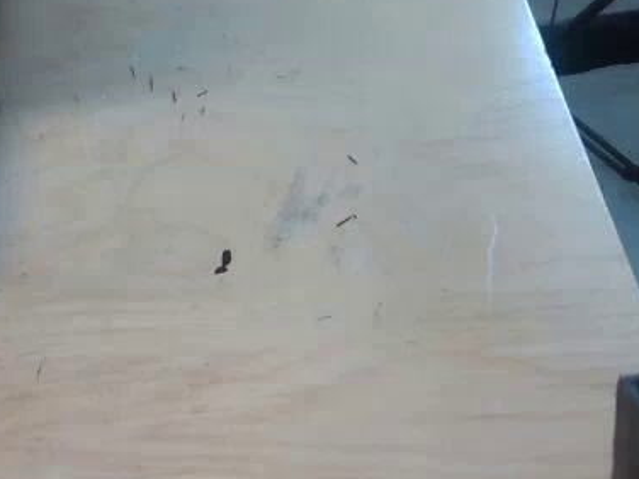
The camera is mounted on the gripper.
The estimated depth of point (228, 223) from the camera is 18 in.
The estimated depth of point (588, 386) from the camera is 15 in.
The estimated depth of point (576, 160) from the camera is 18 in.
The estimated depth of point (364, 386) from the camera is 15 in.
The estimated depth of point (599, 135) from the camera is 57 in.
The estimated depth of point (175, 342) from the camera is 16 in.
